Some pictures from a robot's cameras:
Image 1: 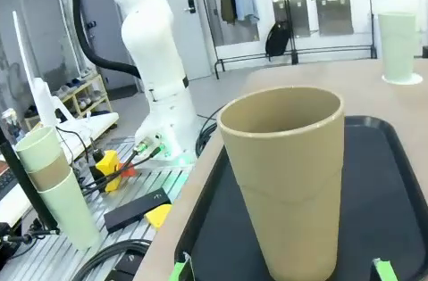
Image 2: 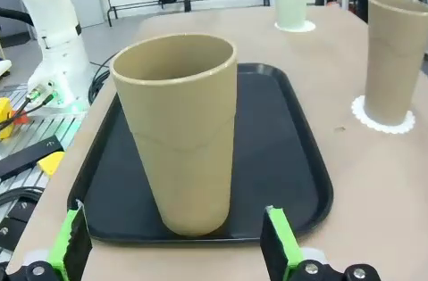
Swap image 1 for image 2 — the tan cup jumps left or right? Left.
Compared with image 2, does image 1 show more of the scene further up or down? Up.
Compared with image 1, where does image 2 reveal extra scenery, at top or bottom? Bottom.
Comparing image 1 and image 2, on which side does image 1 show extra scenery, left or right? Left.
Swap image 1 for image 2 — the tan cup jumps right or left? Left.
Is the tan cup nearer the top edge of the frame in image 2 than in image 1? Yes.
